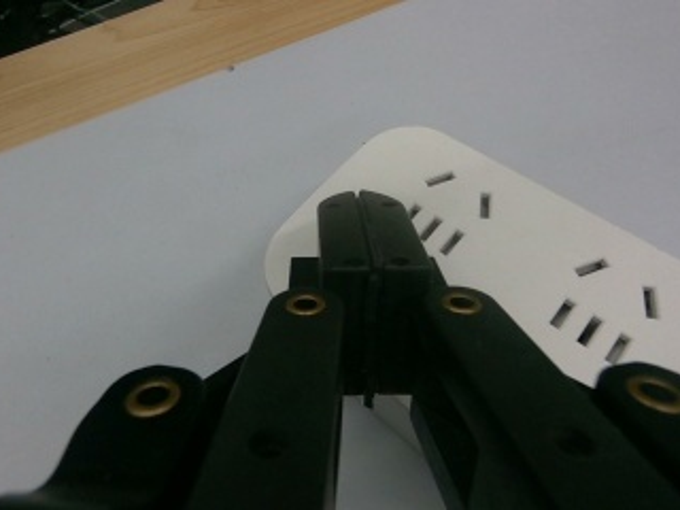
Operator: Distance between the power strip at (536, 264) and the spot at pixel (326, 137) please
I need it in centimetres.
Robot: Best guess: 9.6 cm.
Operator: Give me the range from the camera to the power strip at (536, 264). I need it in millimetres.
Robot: Close to 110 mm.
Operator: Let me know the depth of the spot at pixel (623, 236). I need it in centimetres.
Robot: I'd estimate 11.2 cm.
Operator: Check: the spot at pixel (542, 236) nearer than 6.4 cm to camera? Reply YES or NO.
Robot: NO.
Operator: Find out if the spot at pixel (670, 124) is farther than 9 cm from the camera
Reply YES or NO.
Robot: YES.
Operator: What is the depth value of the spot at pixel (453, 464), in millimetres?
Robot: That's 70 mm.
